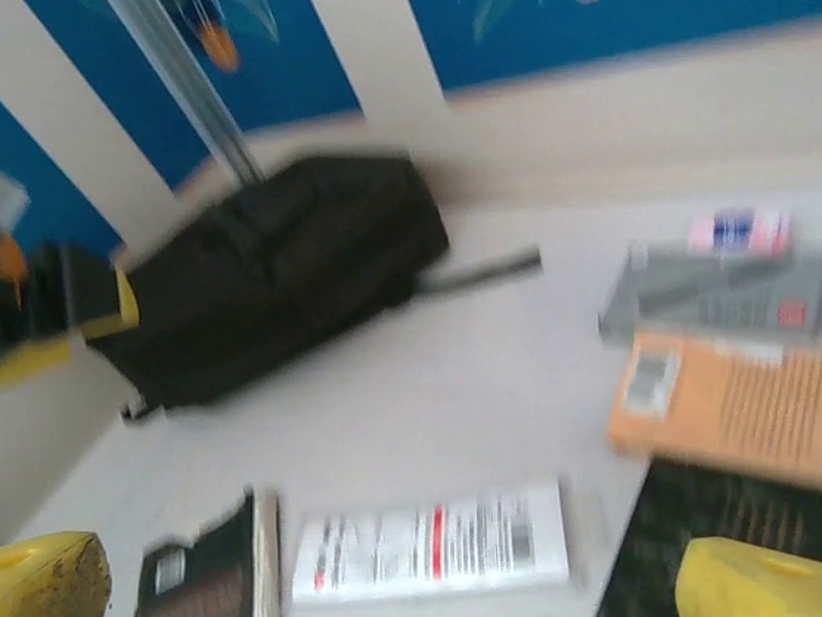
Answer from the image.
### Sideways move to line up with the grey pencil case at [719, 288], please. No need to be exact.
Something like 0.25 meters right.

### What's the approach distance from the fingertips to the grey pencil case at [719, 288]? No need to be exact.
Approx. 0.35 meters.

